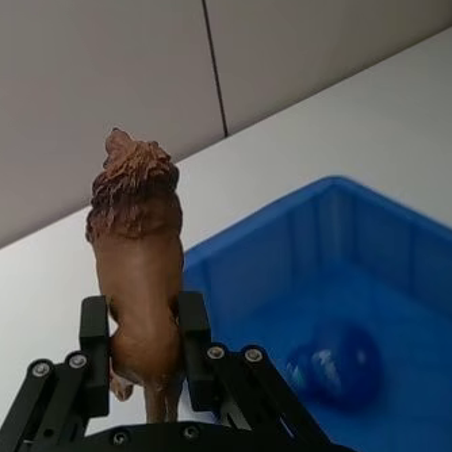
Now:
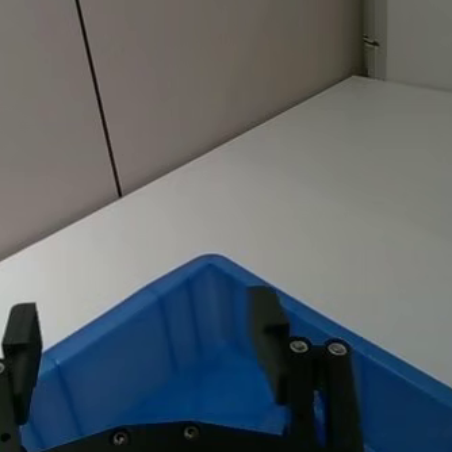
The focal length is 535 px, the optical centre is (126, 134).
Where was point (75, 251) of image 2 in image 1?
[190, 181]
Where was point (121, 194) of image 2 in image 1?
[227, 133]
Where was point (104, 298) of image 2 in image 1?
[223, 220]
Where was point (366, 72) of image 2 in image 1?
out of view
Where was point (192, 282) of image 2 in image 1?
[318, 198]
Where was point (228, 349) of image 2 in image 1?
[346, 263]
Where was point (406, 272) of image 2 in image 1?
out of view
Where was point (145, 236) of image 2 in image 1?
[257, 169]
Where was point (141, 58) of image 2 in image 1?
[253, 2]
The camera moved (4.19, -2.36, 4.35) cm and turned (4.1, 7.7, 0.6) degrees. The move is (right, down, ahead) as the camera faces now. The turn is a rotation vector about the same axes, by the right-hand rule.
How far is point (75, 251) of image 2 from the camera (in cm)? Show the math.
Same point in image 1: (190, 181)
Lens distortion: small
With the camera's turn undone = (190, 181) rotated by (-4.1, -7.7, -0.6) degrees = (119, 219)
Shift in x = 119 − 75 = 44 px
Pixels from centre = 119 − 126 = -7 px
Depth = (focal length × move right − pixels from centre × move ahead) / shift = (535 × 4.19 − (-7) × 4.35) / 44 = (2241.65 − (-30.45)) / 44 = 2272.1 / 44 = 51.6 cm
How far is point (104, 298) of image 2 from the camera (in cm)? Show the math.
Same point in image 1: (223, 220)
Lens distortion: small
With the camera's turn undone = (223, 220) rotated by (-4.1, -7.7, -0.6) degrees = (152, 258)
Shift in x = 152 − 104 = 48 px
Pixels from centre = 152 − 126 = 26 px
Depth = (focal length × move right − pixels from centre × move ahead) / shift = (535 × 4.19 − 26 × 4.35) / 48 = (2241.65 − 113.1) / 48 = 2128.55 / 48 = 44.3 cm
